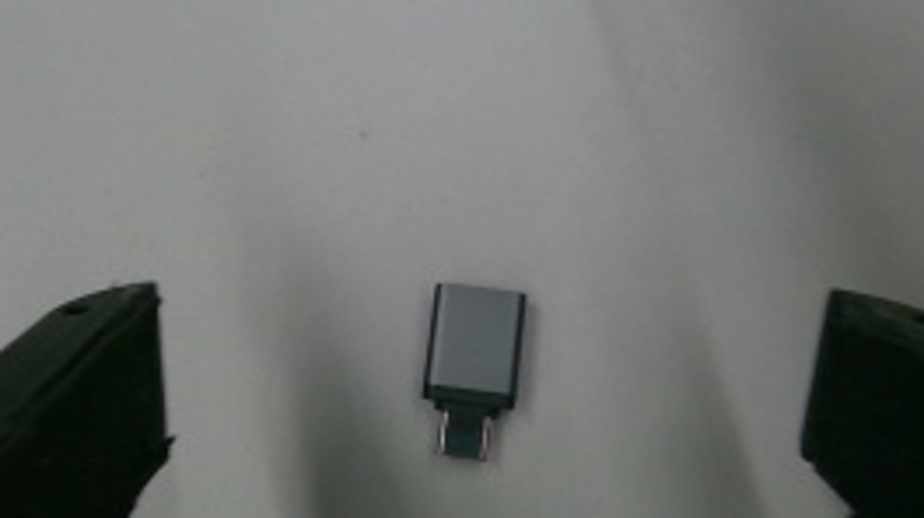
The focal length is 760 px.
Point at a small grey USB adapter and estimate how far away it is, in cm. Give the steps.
Position in the image: (477, 313)
Opposite edges: (461, 458), (482, 288)
Apparent span = √((482 − 461)² + (458 − 288)²) = 171 px
Actual span ≈ 2.7 cm
Depth = focal length × actual span ÷ apparent span = 760 × 2.7 ÷ 171 = 12.0 cm
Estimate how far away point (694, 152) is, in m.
0.13
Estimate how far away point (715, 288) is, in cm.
12.3
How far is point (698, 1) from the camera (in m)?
0.13
